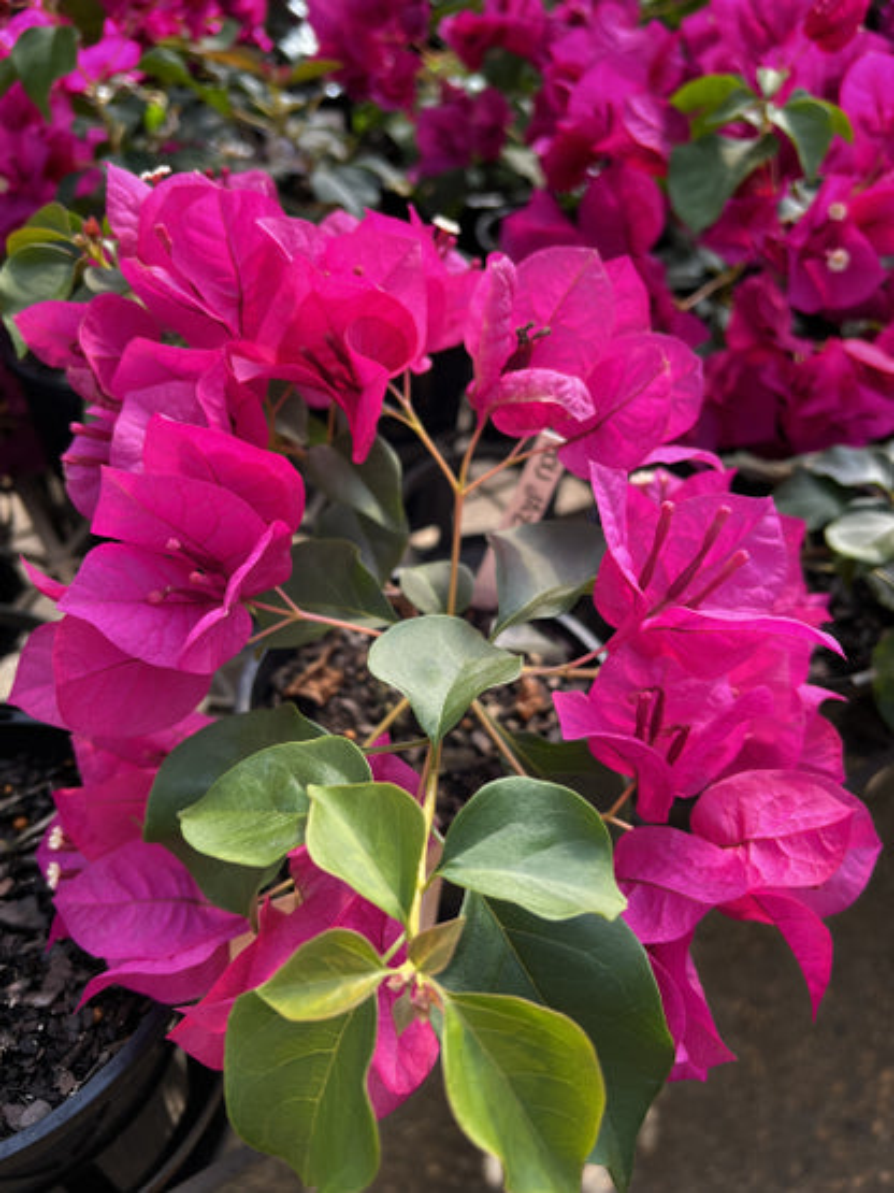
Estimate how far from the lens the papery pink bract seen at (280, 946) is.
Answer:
The camera is 384 mm from the papery pink bract seen at (280, 946).
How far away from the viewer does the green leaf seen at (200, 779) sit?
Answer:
Somewhere near 406 mm.
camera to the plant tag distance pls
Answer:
I'd say 557 mm.
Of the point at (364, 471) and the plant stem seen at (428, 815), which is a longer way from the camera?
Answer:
The point at (364, 471) is further away.
